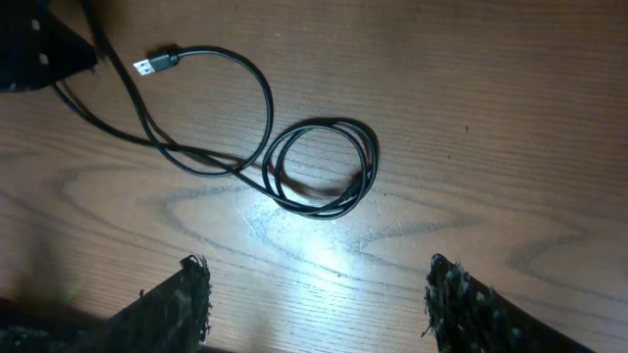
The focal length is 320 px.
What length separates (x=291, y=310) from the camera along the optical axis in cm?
32.3

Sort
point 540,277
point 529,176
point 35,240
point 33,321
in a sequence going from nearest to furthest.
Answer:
point 529,176 → point 540,277 → point 35,240 → point 33,321

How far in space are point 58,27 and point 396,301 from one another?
353 mm

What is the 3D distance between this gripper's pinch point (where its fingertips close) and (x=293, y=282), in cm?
23.0

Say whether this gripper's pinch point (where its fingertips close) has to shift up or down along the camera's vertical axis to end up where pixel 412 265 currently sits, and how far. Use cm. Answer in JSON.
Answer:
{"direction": "down", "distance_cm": 4.8}

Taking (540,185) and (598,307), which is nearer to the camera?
(540,185)

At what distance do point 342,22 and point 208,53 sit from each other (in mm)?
110

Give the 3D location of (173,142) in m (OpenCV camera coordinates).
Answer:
(-0.124, -0.029, 0.286)

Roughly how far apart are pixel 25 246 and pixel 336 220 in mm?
342

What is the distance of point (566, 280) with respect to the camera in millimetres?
275

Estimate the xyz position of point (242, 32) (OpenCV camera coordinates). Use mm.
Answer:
(-54, -113, 251)

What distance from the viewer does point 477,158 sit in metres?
0.255

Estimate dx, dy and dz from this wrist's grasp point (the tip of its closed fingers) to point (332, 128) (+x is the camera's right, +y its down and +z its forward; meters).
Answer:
(0.017, -0.073, 0.166)

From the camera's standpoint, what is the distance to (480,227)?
27.2 centimetres

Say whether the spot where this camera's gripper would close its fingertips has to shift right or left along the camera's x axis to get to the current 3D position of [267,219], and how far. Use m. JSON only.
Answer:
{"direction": "left", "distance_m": 0.040}

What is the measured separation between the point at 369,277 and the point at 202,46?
0.250 m

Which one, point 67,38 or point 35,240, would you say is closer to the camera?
point 67,38

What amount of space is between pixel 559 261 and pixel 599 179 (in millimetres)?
75

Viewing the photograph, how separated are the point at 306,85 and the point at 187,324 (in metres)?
0.208

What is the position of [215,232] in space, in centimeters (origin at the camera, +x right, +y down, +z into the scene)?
(-9.2, 5.6, 30.8)

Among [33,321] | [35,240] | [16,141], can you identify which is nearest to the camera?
[16,141]

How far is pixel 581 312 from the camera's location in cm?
28.1

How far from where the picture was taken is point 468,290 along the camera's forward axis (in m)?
0.070

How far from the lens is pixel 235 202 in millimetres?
296

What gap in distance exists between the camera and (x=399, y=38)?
23.8cm

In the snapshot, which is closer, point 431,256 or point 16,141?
point 431,256

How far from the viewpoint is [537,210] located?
261mm
